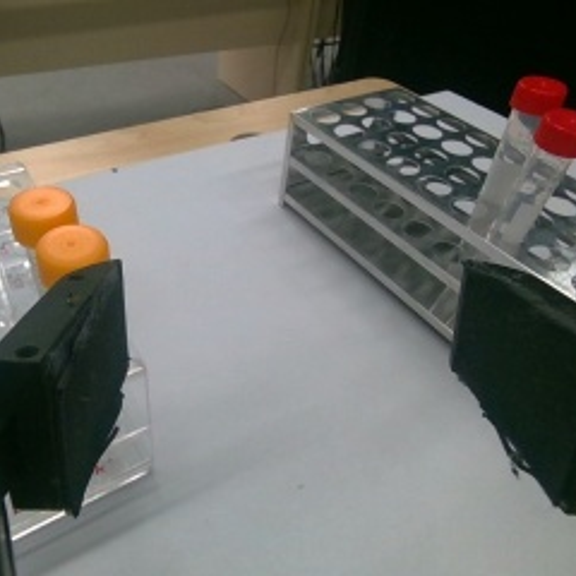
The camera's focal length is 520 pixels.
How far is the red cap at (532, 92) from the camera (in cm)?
21.7
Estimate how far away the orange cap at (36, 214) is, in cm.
16.3
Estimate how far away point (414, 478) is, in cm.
23.5
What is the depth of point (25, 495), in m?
0.07
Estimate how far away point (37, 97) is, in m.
2.08
